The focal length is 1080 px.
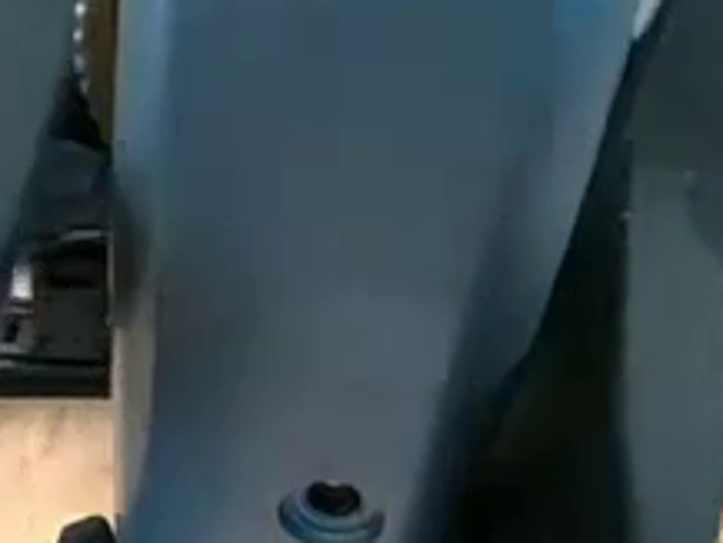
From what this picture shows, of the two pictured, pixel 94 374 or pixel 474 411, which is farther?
pixel 94 374

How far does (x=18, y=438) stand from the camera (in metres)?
0.538

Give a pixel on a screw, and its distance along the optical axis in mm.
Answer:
[331, 514], 89 mm

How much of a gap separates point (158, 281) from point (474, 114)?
2.5 cm

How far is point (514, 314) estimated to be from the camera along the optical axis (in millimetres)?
79

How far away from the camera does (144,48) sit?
72mm

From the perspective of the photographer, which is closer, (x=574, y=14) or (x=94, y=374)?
(x=574, y=14)

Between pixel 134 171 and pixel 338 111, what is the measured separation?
1.5 cm

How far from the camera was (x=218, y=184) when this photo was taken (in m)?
0.075

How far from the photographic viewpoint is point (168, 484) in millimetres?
87

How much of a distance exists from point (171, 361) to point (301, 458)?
0.043ft

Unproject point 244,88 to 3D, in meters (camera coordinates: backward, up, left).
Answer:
(-0.072, 0.012, 0.008)

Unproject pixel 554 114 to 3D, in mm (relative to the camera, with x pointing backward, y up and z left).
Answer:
(-72, 10, -12)

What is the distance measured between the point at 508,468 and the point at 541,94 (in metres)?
0.031

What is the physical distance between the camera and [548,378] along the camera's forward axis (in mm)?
86

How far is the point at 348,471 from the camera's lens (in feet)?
0.279

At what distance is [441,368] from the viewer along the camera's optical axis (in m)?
0.080
